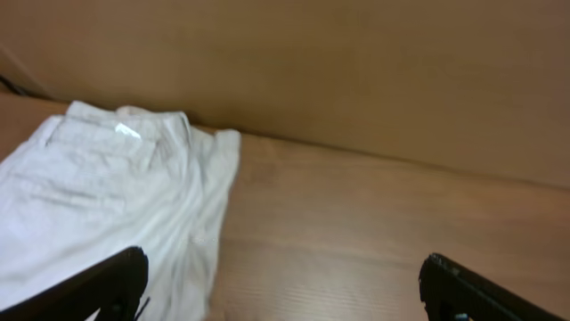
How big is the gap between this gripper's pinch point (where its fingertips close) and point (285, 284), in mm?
302

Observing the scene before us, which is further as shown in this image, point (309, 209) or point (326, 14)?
point (309, 209)

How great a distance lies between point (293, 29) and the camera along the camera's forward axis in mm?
290

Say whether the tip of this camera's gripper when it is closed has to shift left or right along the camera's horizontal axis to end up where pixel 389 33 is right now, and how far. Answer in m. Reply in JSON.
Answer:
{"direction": "right", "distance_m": 0.100}

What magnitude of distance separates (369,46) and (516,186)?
1.294 feet

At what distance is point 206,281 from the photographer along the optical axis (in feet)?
1.137

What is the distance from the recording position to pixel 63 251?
32.1 cm

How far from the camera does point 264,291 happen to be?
1.193 feet

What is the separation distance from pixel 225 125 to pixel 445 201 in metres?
0.371

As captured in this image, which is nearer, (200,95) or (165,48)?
(165,48)

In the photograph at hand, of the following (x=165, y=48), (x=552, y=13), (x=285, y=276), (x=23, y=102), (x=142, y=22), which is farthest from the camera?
(x=23, y=102)

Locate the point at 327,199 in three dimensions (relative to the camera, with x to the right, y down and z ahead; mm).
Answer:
(60, 56, 434)

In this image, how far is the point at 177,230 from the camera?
344 mm

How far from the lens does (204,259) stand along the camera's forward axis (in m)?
0.360

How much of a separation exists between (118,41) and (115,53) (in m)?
0.024

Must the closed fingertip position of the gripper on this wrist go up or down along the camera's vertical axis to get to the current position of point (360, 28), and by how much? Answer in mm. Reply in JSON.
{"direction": "up", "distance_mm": 162}

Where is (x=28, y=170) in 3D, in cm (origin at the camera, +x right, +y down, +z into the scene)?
(-31.8, 1.1, 35.2)

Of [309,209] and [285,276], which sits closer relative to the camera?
[285,276]

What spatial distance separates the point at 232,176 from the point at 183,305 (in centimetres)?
16.4

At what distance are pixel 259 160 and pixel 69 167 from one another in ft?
0.827

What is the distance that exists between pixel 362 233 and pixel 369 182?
84 mm

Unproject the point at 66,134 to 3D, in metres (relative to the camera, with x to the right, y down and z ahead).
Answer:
(-0.301, -0.037, 0.390)

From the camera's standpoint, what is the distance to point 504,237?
0.439 meters

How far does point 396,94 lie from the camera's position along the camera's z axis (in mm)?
349

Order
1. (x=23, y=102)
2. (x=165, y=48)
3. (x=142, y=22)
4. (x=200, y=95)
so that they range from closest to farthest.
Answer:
(x=142, y=22)
(x=165, y=48)
(x=200, y=95)
(x=23, y=102)

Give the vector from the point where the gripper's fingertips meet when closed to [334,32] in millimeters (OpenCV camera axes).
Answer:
(48, -161, 190)

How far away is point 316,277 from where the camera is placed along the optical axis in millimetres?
379
